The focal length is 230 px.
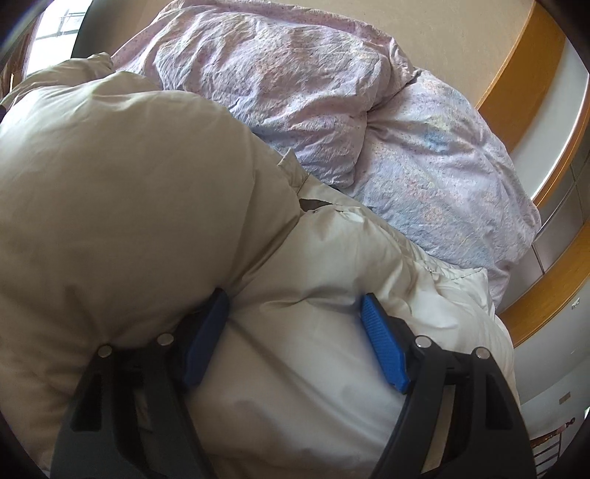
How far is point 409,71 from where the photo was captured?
29.8cm

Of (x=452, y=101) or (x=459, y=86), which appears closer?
(x=452, y=101)

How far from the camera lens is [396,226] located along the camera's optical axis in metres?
0.373

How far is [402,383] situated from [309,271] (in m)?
0.069

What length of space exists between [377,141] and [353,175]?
82 millimetres

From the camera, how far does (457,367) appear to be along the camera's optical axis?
5.6cm

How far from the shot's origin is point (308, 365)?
0.086 metres

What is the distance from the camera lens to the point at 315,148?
320 millimetres

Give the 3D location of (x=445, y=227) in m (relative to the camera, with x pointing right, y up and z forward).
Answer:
(0.278, 0.024, 0.348)

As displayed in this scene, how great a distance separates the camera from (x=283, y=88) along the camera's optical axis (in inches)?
11.35

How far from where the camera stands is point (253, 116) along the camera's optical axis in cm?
30.0

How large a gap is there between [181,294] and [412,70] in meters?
0.495

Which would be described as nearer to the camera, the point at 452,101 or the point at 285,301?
the point at 285,301

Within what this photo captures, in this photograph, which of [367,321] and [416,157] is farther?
[416,157]

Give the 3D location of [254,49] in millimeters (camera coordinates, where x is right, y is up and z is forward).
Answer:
(-64, 309, 266)

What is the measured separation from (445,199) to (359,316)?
0.337 metres

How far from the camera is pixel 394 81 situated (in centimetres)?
31.3

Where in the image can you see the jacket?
[148,206]
